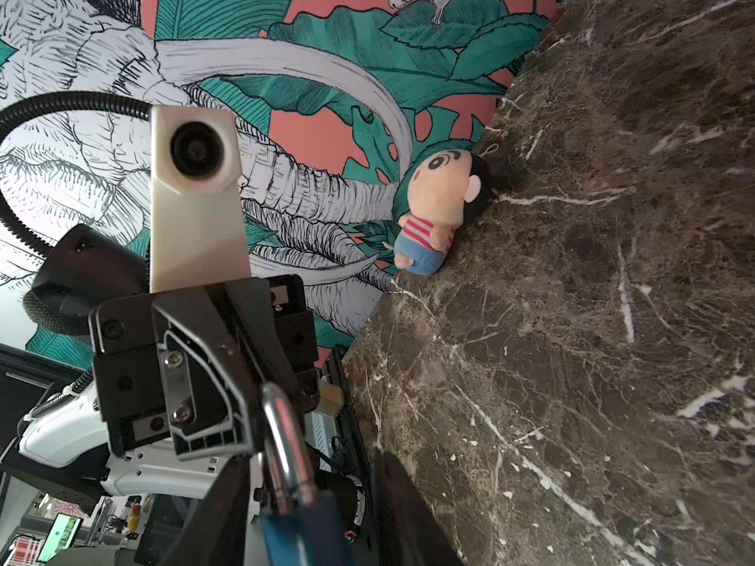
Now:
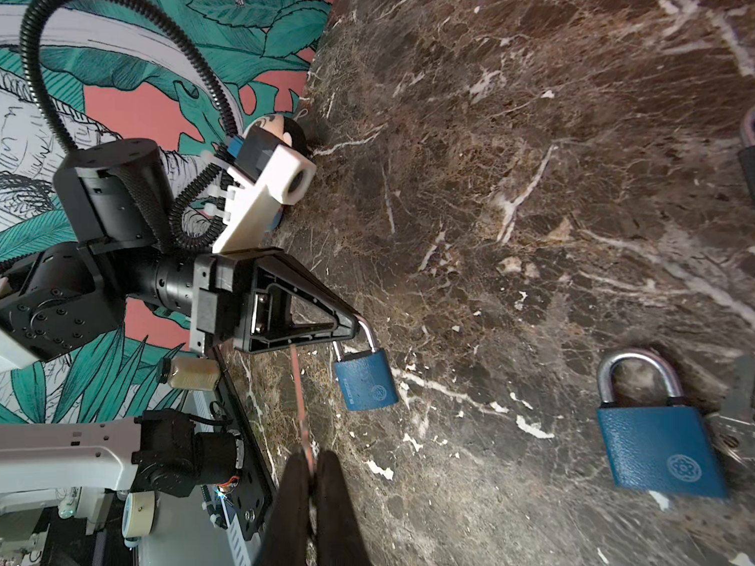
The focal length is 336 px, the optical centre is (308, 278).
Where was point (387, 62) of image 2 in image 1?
[644, 104]
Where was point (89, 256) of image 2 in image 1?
moved
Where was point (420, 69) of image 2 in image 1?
[715, 122]
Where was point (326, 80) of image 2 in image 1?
[530, 113]
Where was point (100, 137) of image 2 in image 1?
[276, 158]
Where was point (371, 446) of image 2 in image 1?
out of view
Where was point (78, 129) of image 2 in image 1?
[259, 150]
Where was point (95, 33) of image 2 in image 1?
[290, 61]
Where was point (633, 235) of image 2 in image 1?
out of view
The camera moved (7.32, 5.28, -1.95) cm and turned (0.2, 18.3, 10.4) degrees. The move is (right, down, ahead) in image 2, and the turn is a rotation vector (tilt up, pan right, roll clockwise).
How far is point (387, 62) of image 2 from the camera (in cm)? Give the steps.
Match in image 1: (644, 104)
Lens distortion: small, but non-square pixels can throw off triangulation
Depth ≈ 42.2 cm
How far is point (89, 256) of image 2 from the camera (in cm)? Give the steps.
Match in image 1: it moved, so can't triangulate
Depth ≈ 24.4 cm
